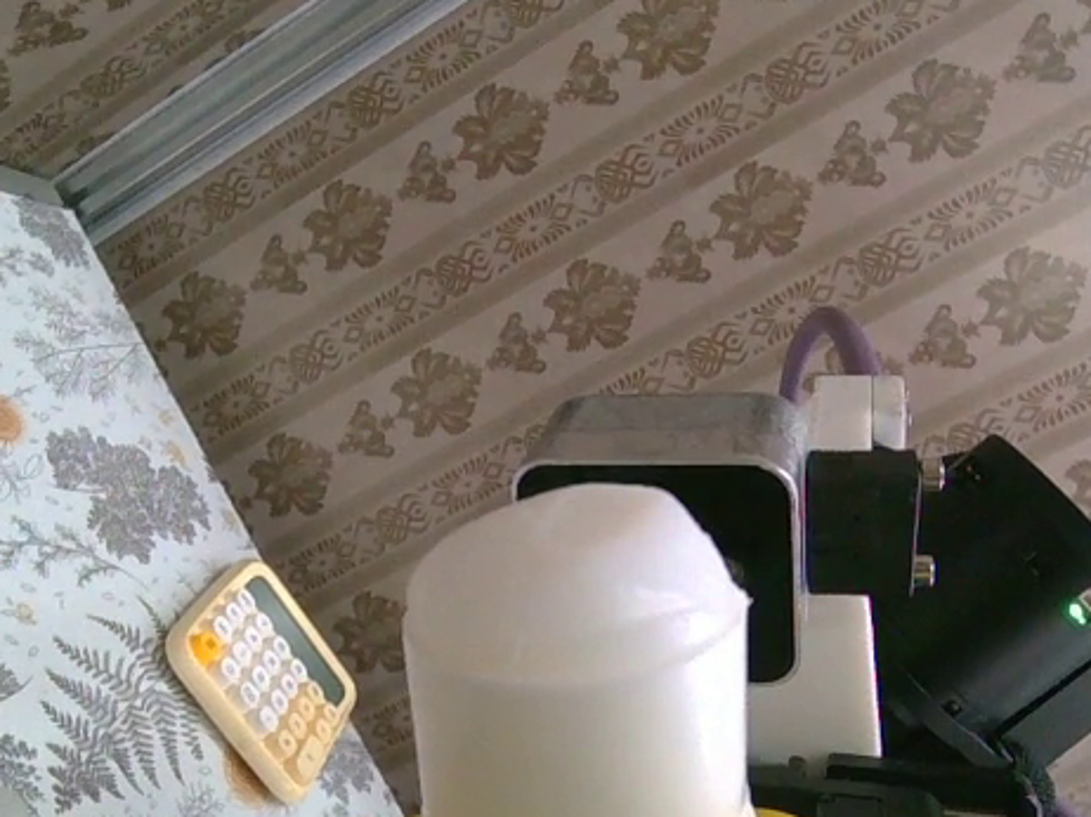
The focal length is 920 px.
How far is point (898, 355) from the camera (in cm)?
65.0
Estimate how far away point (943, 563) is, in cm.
20.7
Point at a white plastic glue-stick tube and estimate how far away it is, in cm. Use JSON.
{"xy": [575, 626], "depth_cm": 5.3}
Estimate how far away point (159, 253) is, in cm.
71.4
